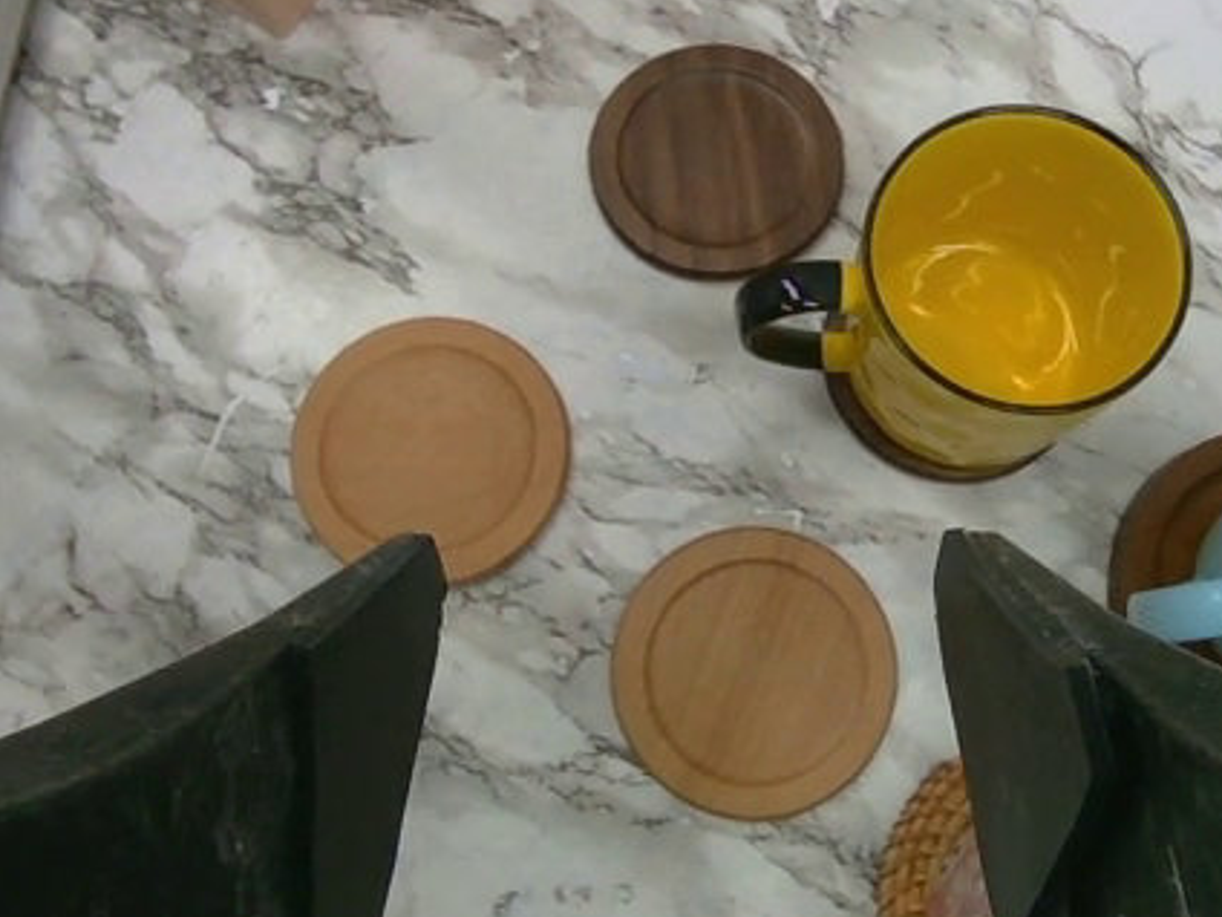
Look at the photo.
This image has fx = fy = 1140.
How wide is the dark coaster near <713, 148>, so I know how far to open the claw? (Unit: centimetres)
approximately 9 centimetres
